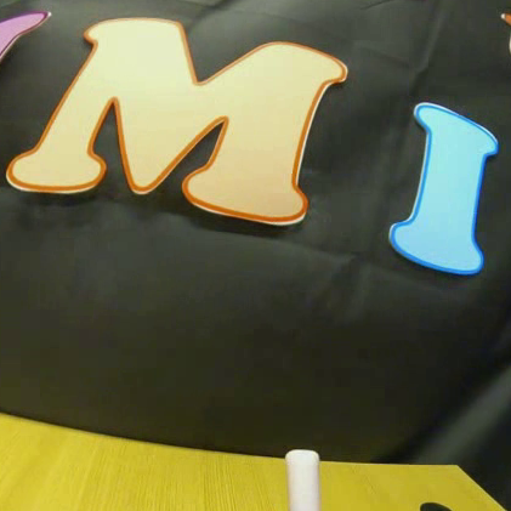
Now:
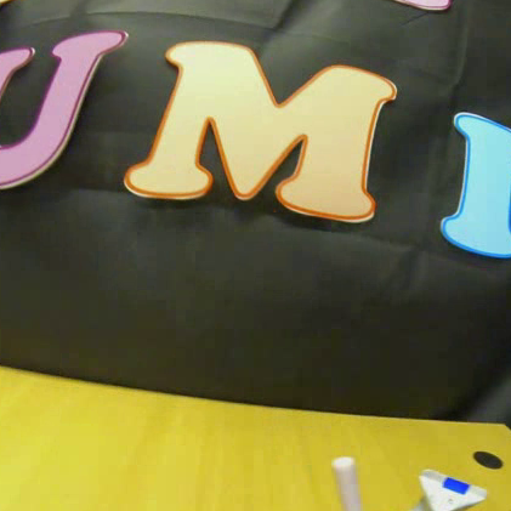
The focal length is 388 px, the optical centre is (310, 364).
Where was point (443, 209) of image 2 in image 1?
[394, 213]
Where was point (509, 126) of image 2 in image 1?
[478, 122]
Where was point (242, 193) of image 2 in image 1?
[139, 186]
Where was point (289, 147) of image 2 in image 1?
[204, 131]
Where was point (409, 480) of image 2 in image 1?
out of view
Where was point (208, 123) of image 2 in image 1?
[110, 103]
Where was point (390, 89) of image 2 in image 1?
[339, 70]
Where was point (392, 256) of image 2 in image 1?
[328, 268]
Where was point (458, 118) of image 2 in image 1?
[419, 108]
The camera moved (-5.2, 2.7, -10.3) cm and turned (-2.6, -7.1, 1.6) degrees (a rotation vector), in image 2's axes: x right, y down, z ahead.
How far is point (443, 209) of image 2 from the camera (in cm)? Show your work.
Match in image 1: (394, 213)
Lens distortion: too large to triangulate
Depth ~ 54.0 cm
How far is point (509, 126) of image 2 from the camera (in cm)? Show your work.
Match in image 1: (478, 122)
Lens distortion: too large to triangulate
Depth ~ 49.4 cm
